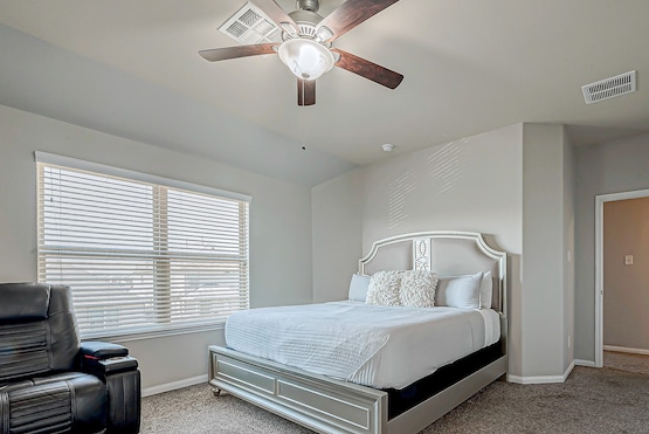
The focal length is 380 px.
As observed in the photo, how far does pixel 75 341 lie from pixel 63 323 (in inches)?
6.1

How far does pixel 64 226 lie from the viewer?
3105mm

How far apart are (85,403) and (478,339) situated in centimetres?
298

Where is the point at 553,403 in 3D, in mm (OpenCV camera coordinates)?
(1972, 1601, 3197)

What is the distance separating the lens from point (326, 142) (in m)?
4.43

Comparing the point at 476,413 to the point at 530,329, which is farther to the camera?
the point at 530,329

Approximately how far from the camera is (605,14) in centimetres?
226

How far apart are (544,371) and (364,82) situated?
3351mm

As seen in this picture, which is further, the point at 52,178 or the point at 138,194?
the point at 138,194

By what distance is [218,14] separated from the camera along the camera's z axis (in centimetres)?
225

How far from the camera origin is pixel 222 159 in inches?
168

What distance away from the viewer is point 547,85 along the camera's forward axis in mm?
3118

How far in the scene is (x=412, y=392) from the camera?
2401 mm

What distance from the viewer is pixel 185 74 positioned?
2.90 metres

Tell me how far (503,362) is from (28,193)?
448 centimetres

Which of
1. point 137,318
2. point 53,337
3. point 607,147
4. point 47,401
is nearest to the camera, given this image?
point 47,401

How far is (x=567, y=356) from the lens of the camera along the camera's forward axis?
4.03 meters

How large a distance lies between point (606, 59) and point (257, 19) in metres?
2.44

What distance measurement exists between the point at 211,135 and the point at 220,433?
8.83ft

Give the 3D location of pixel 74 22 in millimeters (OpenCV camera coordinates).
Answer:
(-1519, -1176, 2306)

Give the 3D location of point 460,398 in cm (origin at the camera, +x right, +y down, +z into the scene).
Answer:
(106, 142, 290)

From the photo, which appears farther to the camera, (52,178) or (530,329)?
(530,329)

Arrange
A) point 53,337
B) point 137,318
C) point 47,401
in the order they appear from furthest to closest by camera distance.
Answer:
1. point 137,318
2. point 53,337
3. point 47,401
